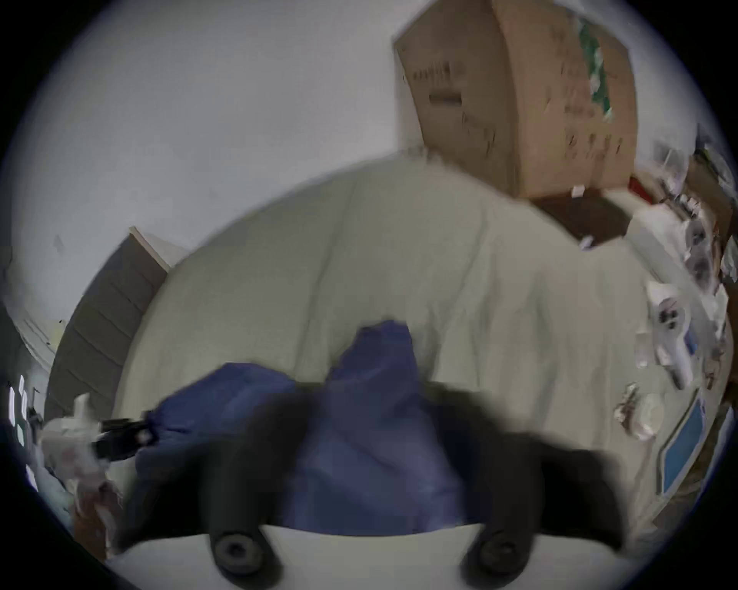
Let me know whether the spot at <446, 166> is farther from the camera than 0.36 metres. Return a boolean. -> True
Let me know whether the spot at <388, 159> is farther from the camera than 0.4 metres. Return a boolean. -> True
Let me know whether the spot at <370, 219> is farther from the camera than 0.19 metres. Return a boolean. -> True
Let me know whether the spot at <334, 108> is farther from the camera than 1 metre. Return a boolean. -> False
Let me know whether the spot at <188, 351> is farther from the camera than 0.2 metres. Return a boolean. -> True
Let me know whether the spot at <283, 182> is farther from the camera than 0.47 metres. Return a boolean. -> True
